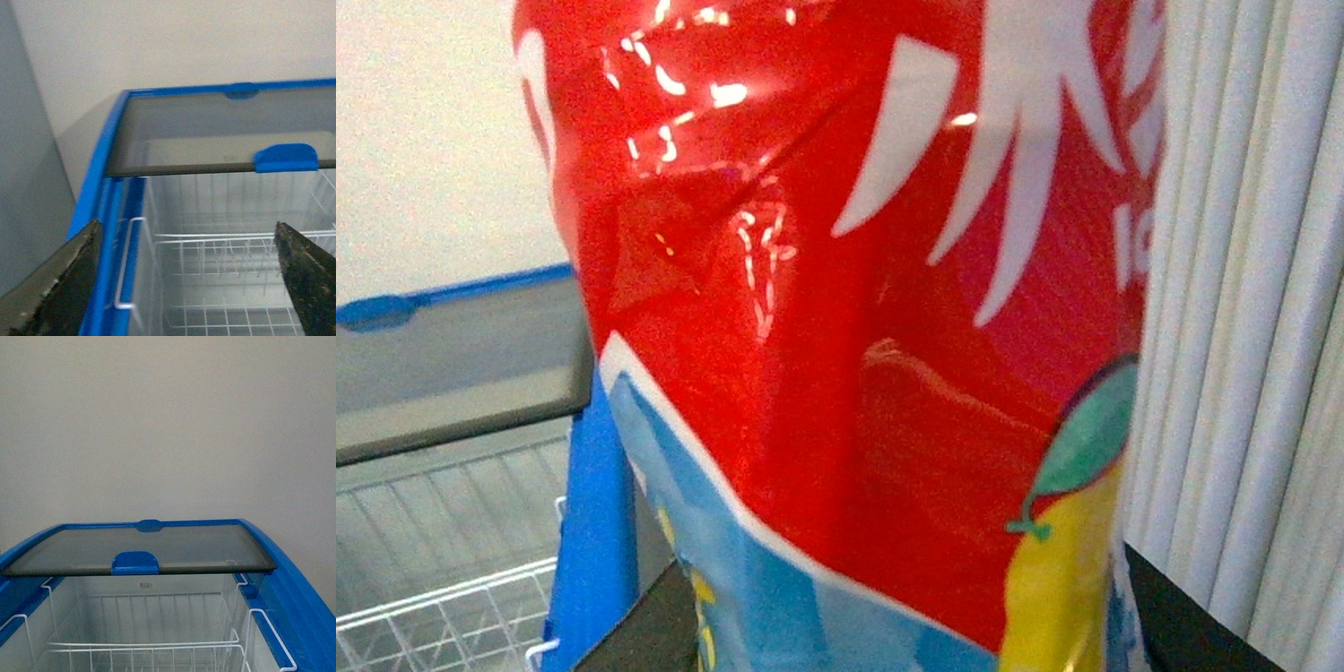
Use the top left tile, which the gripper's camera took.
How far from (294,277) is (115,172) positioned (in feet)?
1.06

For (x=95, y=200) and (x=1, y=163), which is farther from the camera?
(x=1, y=163)

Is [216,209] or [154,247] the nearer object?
[154,247]

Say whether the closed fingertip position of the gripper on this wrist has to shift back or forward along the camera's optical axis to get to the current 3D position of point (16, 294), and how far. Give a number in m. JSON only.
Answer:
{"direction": "back", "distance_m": 0.039}

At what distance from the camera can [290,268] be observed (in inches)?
3.45

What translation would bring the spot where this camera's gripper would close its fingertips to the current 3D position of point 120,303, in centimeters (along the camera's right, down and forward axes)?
(-5.9, 12.5, 20.0)

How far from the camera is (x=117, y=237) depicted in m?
0.36

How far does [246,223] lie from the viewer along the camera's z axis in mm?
763

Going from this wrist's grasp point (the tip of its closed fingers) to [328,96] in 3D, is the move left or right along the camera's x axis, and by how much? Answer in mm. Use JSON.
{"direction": "right", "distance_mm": 317}

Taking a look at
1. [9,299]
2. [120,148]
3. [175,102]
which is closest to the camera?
[9,299]

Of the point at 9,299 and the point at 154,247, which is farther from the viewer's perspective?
the point at 154,247

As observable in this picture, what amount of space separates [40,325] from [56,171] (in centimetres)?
78.2

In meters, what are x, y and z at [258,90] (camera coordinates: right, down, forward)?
(0.196, -0.169, 0.613)

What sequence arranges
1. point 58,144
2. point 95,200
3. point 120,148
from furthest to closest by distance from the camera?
point 58,144 > point 120,148 > point 95,200

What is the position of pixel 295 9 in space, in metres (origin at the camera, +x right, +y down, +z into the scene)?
(0.267, -0.329, 0.587)

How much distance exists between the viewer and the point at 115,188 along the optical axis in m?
0.39

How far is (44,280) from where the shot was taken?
6.7cm

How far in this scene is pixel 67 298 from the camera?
0.236 feet

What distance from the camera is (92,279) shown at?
89 mm

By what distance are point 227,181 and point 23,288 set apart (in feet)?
2.19

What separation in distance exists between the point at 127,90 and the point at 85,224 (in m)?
0.40

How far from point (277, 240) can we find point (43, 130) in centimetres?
73.0

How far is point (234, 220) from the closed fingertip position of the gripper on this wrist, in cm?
69.6

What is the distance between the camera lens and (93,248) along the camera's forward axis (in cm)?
8.8

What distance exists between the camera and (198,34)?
615mm

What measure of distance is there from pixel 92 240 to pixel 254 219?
735 mm

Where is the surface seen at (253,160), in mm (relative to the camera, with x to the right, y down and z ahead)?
(118, -10, 391)
